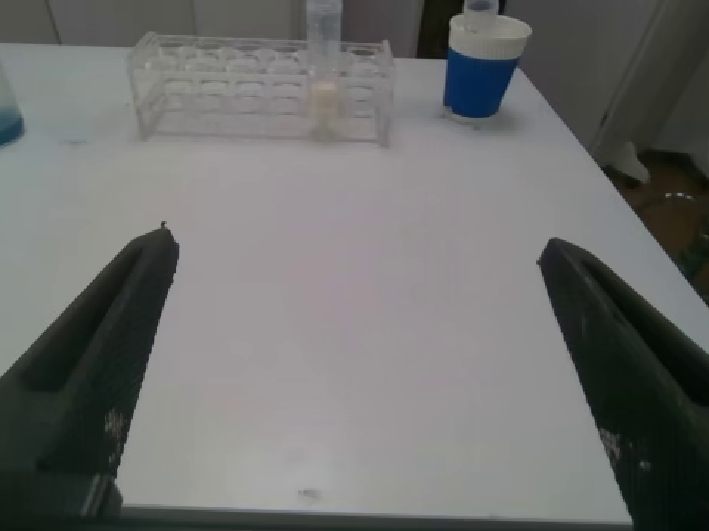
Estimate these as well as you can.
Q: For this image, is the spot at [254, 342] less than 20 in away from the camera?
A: Yes
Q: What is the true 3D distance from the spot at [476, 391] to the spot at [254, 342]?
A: Approximately 5.0 in
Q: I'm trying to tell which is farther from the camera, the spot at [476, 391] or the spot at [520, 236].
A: The spot at [520, 236]
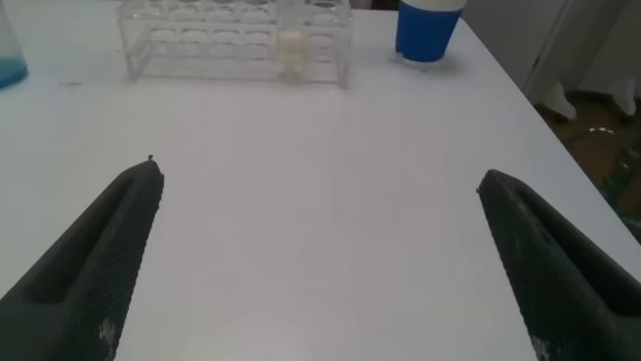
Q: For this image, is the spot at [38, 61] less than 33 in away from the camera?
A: Yes
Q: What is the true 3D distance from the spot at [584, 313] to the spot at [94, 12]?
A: Approximately 26.6 in
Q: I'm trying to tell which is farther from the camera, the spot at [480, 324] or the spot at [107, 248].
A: The spot at [480, 324]
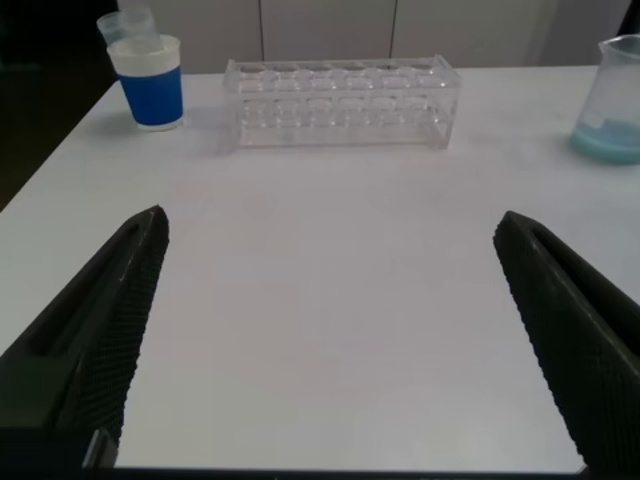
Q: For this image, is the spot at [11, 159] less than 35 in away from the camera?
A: No
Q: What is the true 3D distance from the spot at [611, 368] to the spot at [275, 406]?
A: Approximately 7.7 in
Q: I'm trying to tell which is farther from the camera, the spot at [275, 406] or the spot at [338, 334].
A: The spot at [338, 334]
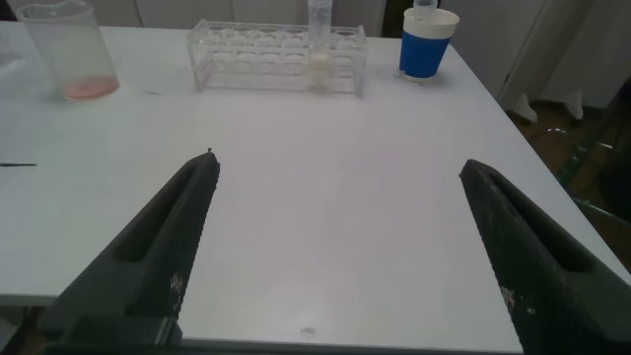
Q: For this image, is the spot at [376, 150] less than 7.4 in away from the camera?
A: No
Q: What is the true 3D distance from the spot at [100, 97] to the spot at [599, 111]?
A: Approximately 88.9 in
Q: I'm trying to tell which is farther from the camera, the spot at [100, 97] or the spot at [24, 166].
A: The spot at [100, 97]
